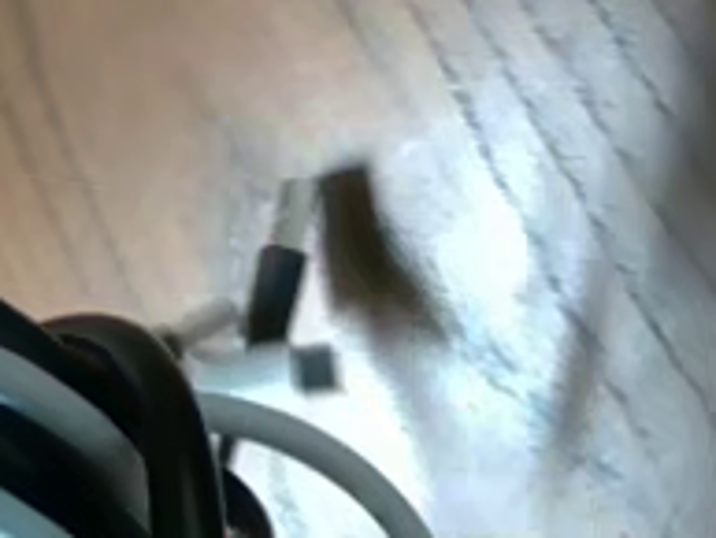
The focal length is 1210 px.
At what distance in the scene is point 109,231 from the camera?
0.833 feet

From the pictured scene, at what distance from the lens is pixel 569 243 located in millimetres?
196

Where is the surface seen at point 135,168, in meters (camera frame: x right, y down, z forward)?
(-0.047, -0.021, 0.247)

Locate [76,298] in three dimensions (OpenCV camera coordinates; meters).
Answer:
(-0.063, 0.007, 0.264)

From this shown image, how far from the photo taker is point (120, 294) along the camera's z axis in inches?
10.06

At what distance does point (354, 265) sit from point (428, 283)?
0.051 ft

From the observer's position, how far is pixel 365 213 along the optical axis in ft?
0.709

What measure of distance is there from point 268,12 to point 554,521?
0.330ft

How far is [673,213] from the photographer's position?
0.186m

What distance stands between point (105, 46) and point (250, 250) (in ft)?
0.181

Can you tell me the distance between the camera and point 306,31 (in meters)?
0.217

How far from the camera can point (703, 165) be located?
7.17 inches

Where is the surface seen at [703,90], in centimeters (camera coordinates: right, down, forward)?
(4.6, -2.5, 18.1)

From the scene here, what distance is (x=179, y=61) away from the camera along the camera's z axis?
0.235m

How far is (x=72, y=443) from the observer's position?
0.088 meters
